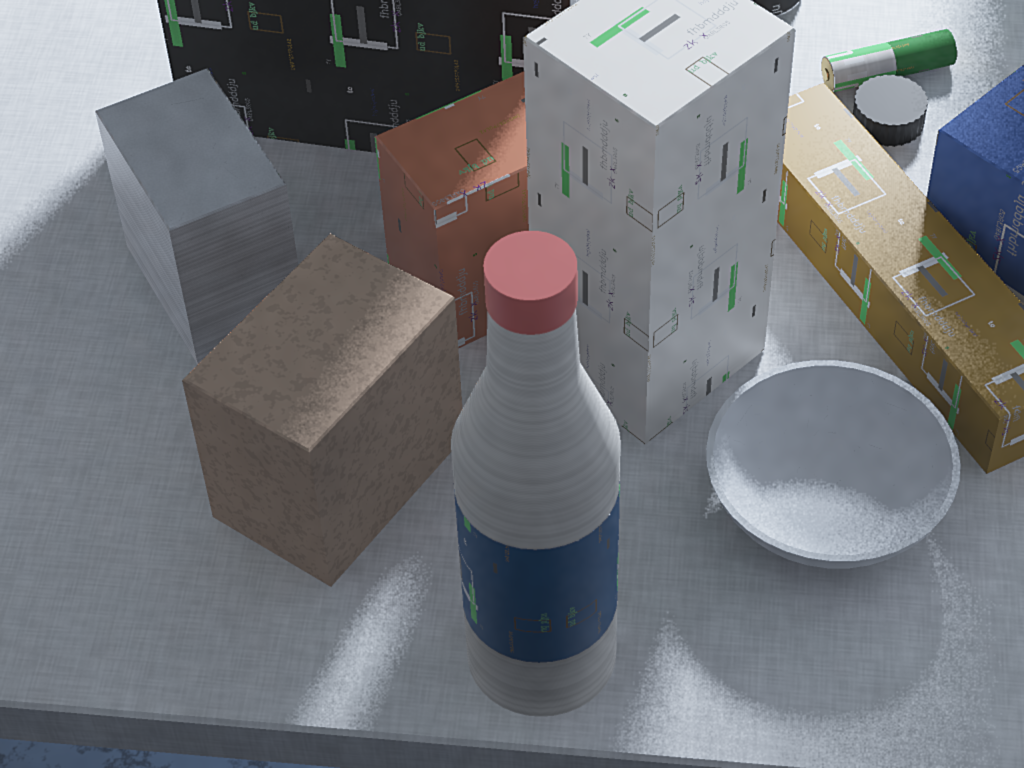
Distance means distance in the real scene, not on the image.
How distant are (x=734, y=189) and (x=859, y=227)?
0.397 ft

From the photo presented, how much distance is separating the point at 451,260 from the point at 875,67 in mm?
265

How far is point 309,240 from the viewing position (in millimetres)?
1027

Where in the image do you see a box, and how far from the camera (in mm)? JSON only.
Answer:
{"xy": [198, 205], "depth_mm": 919}

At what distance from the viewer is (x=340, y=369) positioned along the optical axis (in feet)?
2.808

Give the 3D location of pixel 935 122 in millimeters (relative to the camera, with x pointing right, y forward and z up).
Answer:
(206, 1066, 127)

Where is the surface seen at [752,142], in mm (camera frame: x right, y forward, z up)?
(94, 857, 95)

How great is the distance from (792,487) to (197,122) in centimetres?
30.1

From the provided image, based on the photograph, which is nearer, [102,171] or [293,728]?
[293,728]

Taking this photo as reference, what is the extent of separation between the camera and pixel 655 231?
84.2 centimetres

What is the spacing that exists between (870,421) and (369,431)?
0.220m

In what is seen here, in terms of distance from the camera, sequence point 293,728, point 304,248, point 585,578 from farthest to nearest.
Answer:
point 304,248 > point 293,728 > point 585,578

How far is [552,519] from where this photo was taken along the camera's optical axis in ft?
2.493

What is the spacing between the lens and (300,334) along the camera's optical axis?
868mm

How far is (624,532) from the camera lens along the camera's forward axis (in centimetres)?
91.7

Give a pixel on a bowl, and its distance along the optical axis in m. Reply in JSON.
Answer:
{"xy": [832, 463], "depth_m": 0.932}

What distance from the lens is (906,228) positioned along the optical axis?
96.9 cm

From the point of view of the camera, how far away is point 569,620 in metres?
0.812

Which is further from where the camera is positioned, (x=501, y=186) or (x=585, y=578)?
(x=501, y=186)
